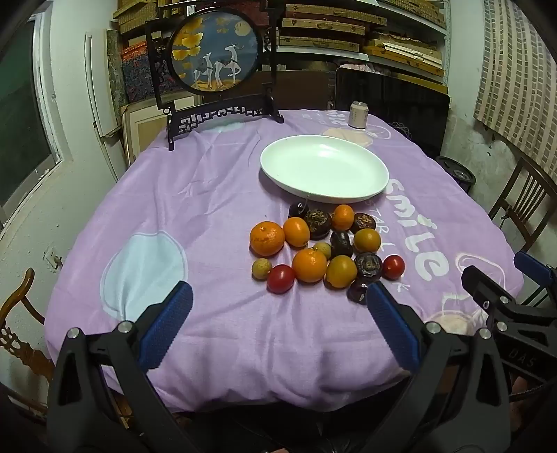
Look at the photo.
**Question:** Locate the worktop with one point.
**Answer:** <208, 194>

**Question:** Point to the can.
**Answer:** <358, 115>

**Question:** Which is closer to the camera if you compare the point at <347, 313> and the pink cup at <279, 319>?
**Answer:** Not visible.

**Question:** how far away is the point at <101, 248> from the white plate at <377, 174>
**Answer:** 54.2 cm.

